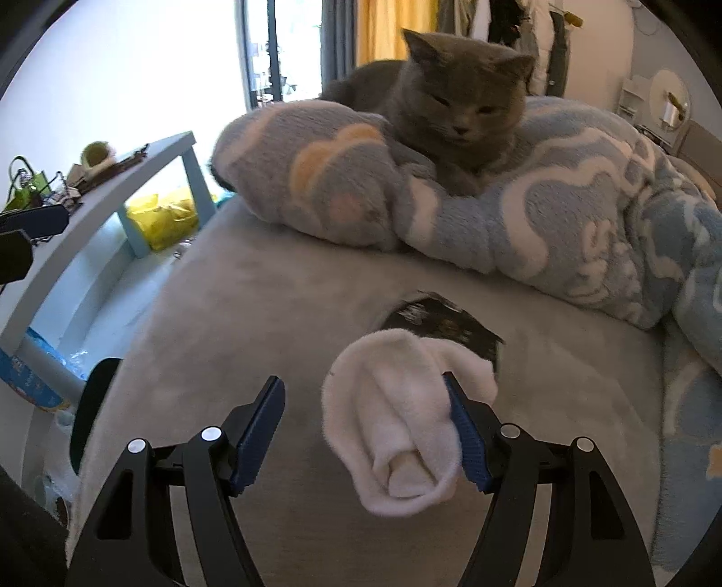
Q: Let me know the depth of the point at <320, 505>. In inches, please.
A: 4 inches
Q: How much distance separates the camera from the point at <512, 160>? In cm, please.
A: 20 centimetres
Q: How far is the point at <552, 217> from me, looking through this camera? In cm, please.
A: 15 centimetres
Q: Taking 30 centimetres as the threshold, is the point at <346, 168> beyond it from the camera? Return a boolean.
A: false
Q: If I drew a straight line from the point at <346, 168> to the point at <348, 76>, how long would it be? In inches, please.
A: 10 inches
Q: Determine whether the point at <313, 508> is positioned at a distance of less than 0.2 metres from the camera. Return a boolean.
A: true
